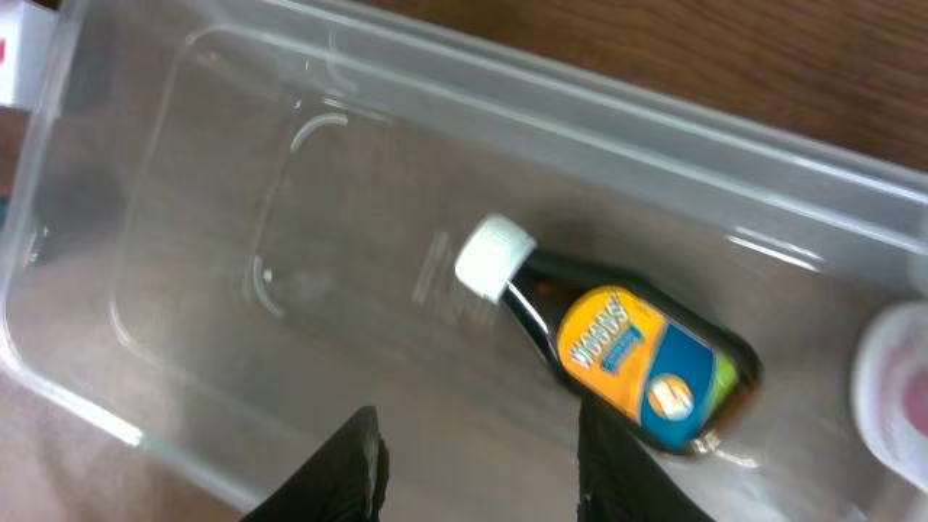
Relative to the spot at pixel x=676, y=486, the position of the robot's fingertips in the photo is higher.
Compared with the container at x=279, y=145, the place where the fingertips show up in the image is lower.
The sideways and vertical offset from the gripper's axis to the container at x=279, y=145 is 9 cm left and 3 cm up.
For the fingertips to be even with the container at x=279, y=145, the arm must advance 16 cm.
